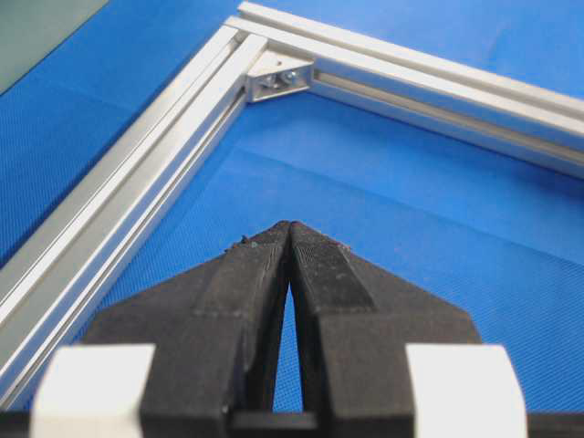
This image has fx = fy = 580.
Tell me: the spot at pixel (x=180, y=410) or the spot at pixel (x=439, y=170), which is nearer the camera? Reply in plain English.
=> When the spot at pixel (x=180, y=410) and the spot at pixel (x=439, y=170) are compared by distance to the camera, the closer is the spot at pixel (x=180, y=410).
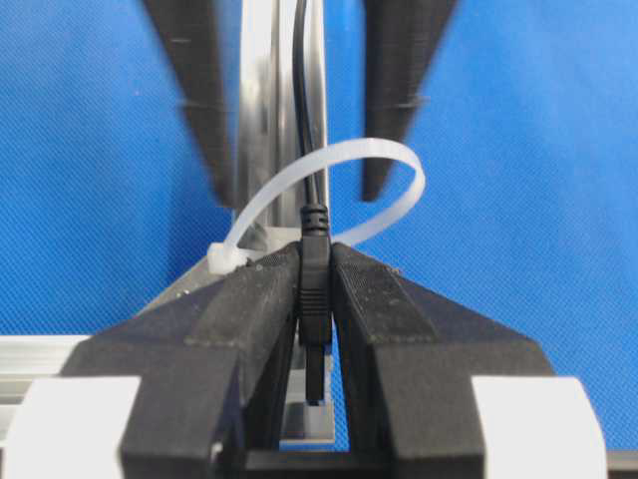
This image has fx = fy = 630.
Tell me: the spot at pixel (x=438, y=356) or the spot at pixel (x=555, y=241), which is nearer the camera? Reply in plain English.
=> When the spot at pixel (x=438, y=356) and the spot at pixel (x=555, y=241) are compared by distance to the camera, the closer is the spot at pixel (x=438, y=356).
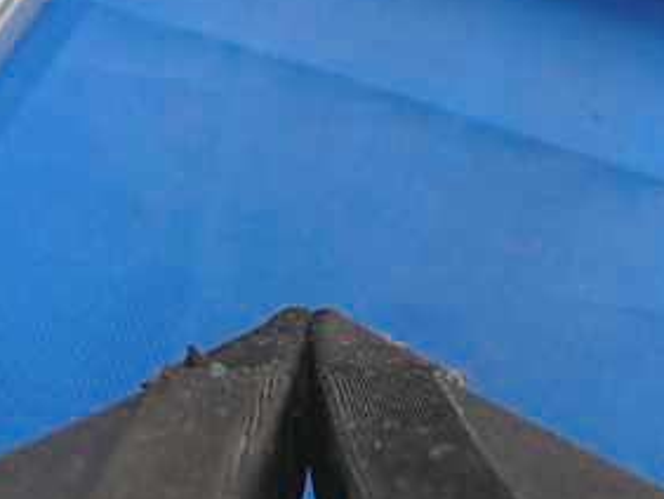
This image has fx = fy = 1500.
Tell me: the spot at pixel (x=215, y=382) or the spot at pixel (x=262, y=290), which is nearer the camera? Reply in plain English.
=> When the spot at pixel (x=215, y=382) and the spot at pixel (x=262, y=290) are compared by distance to the camera, the closer is the spot at pixel (x=215, y=382).
